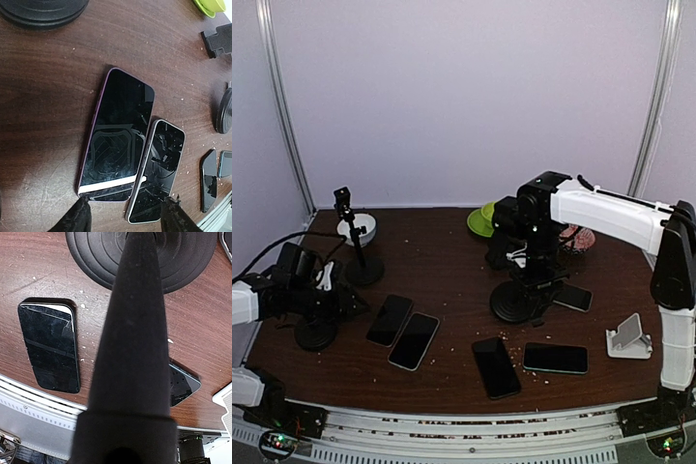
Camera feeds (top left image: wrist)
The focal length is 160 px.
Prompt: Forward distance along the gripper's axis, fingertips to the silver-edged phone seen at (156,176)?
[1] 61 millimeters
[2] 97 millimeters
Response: [2] 97 millimeters

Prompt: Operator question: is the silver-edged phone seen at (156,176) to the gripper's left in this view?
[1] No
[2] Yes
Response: [1] No

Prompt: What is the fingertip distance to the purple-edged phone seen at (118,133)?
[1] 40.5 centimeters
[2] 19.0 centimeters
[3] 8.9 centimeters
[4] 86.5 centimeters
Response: [3] 8.9 centimeters

